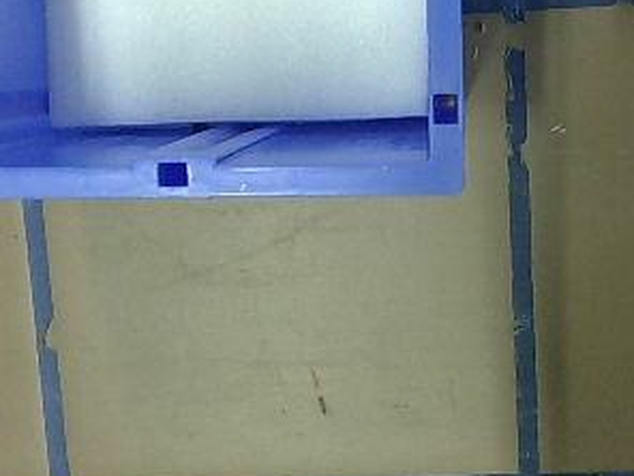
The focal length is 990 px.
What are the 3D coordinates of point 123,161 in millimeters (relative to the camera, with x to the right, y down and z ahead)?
(-70, -28, 367)

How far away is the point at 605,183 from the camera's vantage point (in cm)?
46.9

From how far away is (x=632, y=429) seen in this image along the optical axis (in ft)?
1.61

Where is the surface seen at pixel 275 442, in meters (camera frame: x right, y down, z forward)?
(-0.021, 0.105, 0.519)

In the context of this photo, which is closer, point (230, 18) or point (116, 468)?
point (230, 18)

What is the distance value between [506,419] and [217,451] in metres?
0.15

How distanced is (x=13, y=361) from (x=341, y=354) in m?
0.17

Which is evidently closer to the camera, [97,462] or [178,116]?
[178,116]

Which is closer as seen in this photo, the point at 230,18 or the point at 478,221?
the point at 230,18

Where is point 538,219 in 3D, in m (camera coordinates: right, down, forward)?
(0.108, -0.009, 0.477)

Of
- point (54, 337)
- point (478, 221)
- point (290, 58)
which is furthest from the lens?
point (54, 337)

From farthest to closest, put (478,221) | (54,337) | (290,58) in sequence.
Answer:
(54,337)
(478,221)
(290,58)

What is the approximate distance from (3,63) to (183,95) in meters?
0.08

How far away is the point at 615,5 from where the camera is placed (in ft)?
1.49

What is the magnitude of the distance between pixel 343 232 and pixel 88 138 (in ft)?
0.42

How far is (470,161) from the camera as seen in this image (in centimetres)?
47.7

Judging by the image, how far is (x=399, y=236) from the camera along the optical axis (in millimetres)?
489

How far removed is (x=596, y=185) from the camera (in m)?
0.47

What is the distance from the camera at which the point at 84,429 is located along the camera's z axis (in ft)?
1.75

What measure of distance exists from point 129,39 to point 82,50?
22 mm

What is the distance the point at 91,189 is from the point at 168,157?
29 millimetres

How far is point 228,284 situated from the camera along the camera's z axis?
50.6cm

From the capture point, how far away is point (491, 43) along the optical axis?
1.523 feet
